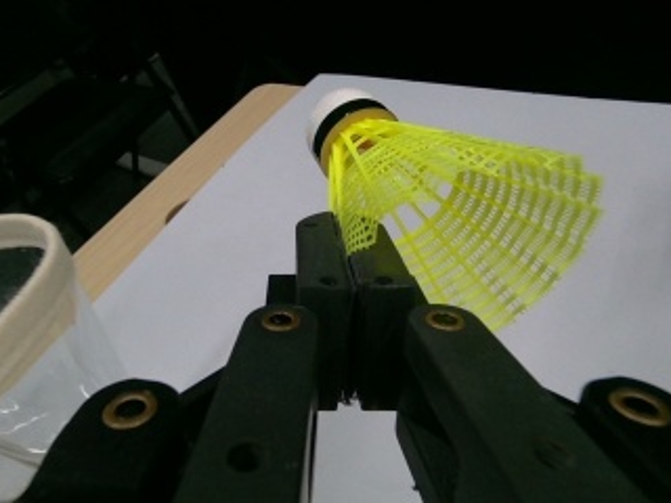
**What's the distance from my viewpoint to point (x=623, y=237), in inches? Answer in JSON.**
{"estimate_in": 13.0}

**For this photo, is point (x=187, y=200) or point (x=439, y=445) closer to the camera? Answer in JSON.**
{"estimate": "point (x=439, y=445)"}

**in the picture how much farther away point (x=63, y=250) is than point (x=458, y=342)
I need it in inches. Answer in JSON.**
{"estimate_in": 1.8}

